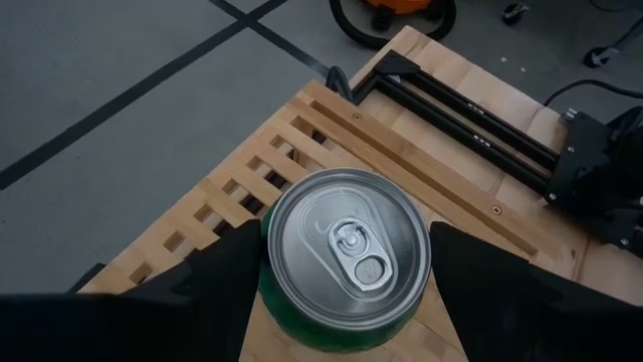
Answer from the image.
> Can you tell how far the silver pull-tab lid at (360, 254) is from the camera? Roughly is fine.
4 inches.
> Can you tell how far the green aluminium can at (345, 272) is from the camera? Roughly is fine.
4 inches.
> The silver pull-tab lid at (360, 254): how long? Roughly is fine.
1 inch.
